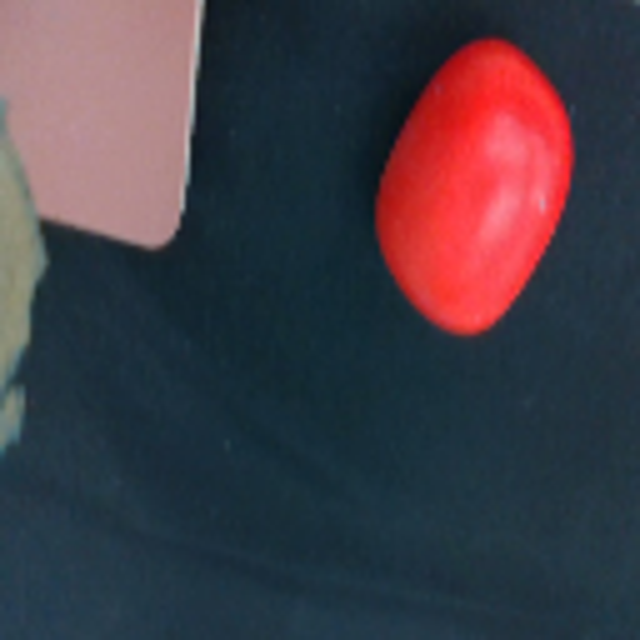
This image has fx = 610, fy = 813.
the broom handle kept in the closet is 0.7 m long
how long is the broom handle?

0.7 m

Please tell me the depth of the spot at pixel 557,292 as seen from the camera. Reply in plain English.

21.2 cm.

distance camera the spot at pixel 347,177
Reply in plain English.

Depth: 19.3 cm.

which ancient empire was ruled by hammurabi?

babylonia

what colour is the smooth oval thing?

red

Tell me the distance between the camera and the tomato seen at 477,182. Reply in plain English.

The tomato seen at 477,182 sits about 15.6 cm away.

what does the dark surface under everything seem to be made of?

fabric

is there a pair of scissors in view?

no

